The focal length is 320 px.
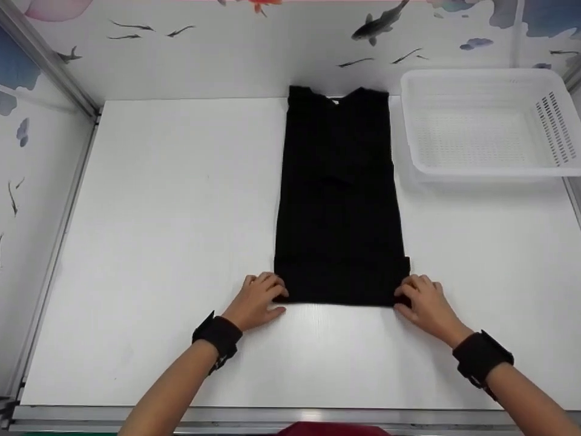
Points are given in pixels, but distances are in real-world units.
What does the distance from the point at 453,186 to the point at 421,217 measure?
0.114 metres

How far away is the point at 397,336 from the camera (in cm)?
60.5

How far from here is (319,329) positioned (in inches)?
23.94

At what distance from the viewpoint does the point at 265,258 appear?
0.667 metres

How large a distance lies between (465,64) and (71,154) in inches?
38.53

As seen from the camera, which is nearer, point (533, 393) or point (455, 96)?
point (533, 393)

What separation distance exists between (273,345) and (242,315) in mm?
100

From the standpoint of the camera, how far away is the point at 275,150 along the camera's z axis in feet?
2.525

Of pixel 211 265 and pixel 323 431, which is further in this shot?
pixel 211 265

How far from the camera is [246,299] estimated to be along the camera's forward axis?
0.572 m

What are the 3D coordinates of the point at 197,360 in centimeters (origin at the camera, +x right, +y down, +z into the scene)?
(-13.5, 20.5, 46.5)

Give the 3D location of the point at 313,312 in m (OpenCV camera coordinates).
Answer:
(0.044, 0.183, 0.626)

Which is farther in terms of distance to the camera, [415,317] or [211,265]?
[211,265]

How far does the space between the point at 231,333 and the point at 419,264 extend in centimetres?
39.2

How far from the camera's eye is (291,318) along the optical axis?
2.033 ft

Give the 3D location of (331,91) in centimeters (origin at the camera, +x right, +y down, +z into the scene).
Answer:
(10.3, -32.2, 81.6)

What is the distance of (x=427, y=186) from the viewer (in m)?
0.729

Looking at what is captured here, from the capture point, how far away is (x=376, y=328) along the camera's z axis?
2.004 ft

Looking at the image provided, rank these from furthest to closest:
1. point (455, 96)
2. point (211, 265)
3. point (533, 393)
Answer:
1. point (455, 96)
2. point (211, 265)
3. point (533, 393)

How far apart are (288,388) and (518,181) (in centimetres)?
66.4

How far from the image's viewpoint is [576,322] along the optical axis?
1.970 feet

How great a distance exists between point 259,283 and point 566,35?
0.821 metres

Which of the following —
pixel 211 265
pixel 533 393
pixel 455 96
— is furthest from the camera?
pixel 455 96
